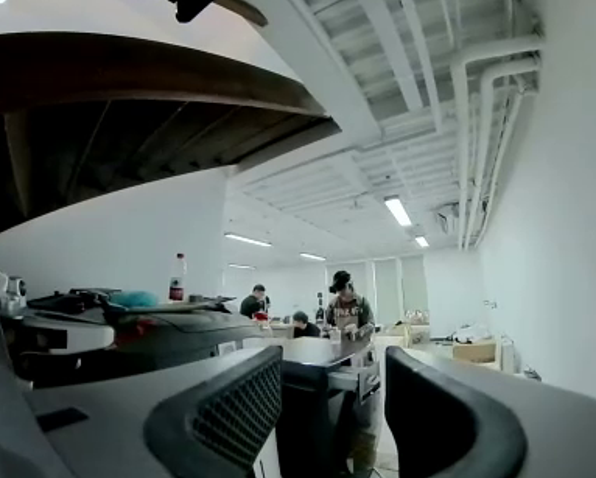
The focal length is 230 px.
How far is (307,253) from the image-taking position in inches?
221.01

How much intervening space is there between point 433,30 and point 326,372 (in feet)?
6.261

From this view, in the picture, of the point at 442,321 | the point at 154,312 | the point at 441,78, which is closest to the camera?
the point at 154,312

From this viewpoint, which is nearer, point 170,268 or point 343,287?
point 170,268

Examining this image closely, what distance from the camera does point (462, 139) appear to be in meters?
1.391

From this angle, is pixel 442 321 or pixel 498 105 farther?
pixel 442 321

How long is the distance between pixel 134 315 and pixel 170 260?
138.0 cm

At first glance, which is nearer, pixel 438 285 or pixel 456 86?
pixel 456 86

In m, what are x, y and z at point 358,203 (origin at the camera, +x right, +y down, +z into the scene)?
(0.767, -0.460, 2.884)

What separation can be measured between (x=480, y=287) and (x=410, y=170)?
12.655ft

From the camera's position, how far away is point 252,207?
358.3 cm

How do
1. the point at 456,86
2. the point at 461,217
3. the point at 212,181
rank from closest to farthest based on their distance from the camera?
1. the point at 456,86
2. the point at 212,181
3. the point at 461,217

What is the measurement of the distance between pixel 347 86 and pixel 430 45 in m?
0.611

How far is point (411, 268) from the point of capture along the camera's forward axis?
5.124 m

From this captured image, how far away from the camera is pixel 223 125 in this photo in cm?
125.8

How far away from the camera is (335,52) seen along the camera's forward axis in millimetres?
1054

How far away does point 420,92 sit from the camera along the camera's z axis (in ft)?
4.429

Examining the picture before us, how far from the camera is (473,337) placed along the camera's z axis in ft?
9.288

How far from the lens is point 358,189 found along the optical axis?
2663 millimetres

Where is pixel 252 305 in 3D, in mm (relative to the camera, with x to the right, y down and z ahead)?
(-754, 1096, 3795)

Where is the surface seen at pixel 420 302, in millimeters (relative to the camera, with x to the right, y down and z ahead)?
(2875, 1538, 4957)

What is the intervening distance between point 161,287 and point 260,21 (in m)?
1.839

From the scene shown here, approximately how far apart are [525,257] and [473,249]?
3.290 meters
